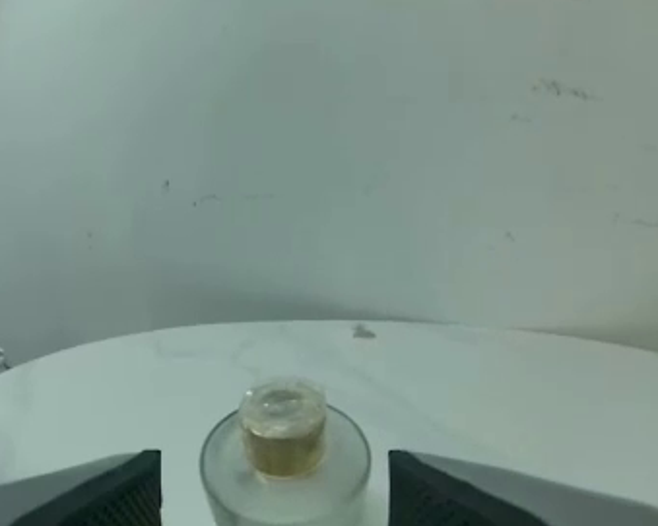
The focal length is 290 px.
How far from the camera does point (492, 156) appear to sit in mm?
363

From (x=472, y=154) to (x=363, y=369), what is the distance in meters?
0.299

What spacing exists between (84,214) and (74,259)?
12.9 centimetres

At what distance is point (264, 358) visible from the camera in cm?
32.7

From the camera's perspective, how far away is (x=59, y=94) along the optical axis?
1.536 ft

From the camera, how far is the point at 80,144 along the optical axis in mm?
480

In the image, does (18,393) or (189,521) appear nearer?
(189,521)

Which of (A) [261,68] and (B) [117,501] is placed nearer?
(B) [117,501]

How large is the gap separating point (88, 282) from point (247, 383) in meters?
0.559

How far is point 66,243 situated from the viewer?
54.2cm

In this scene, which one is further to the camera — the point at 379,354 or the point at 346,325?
the point at 346,325

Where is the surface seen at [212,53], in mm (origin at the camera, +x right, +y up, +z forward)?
(-163, 337, 400)

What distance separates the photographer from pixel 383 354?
0.352m

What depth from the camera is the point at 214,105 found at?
1.368 feet

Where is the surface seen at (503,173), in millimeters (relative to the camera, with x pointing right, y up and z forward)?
(223, 117, 364)

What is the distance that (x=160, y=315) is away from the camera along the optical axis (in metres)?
0.523

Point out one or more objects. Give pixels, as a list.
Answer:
- small container (284, 503)

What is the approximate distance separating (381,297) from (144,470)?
0.392m
